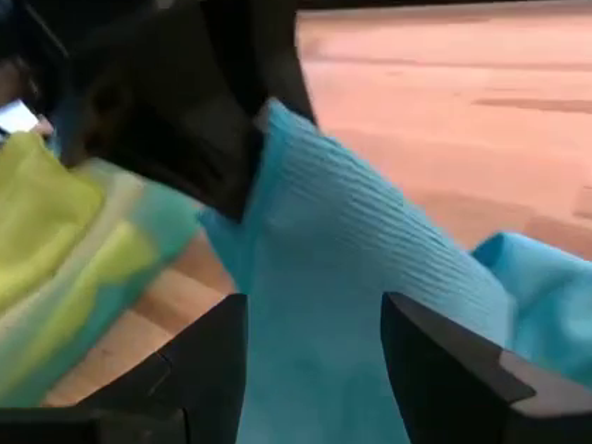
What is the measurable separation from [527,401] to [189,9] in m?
0.119

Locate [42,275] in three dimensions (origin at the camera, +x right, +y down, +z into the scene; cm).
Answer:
(-18.6, 3.9, 32.6)

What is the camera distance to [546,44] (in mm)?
387

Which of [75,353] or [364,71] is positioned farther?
[364,71]

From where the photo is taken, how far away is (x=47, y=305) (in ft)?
1.037

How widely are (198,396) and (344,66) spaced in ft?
1.467

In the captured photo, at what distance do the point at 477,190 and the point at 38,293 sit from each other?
1.041 feet

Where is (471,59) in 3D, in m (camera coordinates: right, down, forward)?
(0.152, -0.141, 0.407)

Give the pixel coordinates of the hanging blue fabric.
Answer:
[338,291]

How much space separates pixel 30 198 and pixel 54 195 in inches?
0.90

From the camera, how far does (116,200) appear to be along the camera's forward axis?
35.6 centimetres

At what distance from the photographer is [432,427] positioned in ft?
0.262

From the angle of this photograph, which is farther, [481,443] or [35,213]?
[35,213]

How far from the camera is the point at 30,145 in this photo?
0.381 metres

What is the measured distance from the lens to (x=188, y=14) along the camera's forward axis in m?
0.124

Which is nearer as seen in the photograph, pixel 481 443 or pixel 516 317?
pixel 481 443

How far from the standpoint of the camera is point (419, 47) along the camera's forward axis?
445 millimetres

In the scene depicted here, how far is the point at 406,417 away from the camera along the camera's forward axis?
0.091m
